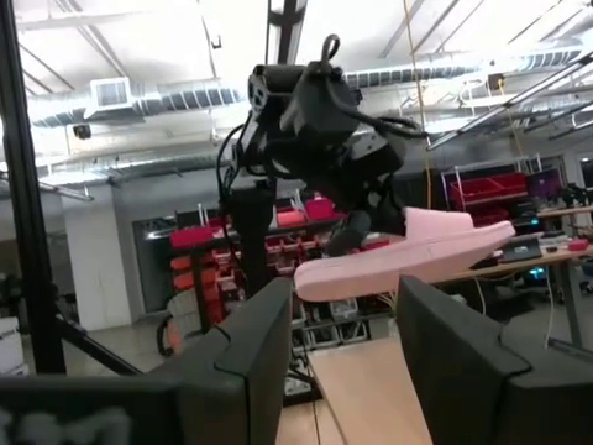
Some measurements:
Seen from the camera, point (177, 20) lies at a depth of 3.2 m.
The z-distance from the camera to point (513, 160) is 5.2 m.
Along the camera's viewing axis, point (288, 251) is 2.3 m out.
